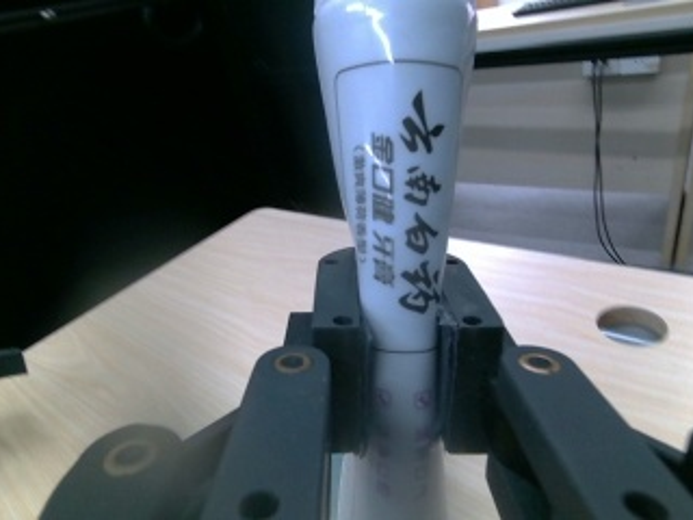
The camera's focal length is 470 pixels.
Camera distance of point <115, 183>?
Around 1.226 meters.
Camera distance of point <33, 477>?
Around 0.374 meters.
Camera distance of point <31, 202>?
Around 1.094 meters.
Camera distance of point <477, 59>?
Around 1.019 meters.
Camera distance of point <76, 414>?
Around 0.427 meters.
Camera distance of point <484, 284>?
Around 0.464 meters.
